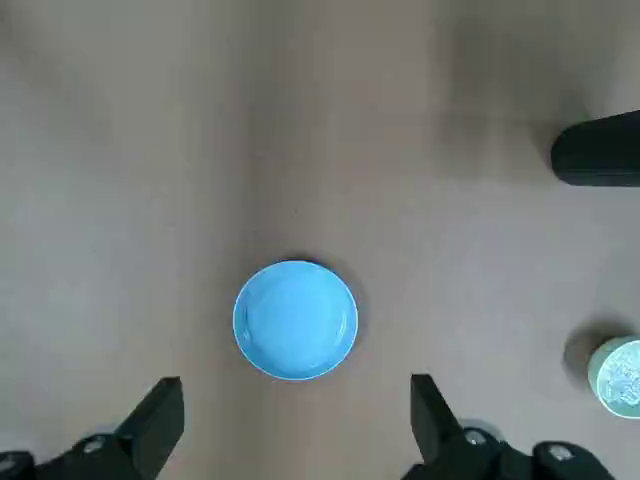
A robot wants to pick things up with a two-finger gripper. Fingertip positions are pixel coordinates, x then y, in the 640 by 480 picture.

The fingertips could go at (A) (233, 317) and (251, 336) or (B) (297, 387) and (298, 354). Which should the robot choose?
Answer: B

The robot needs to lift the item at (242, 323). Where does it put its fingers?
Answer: [[229, 329], [255, 325]]

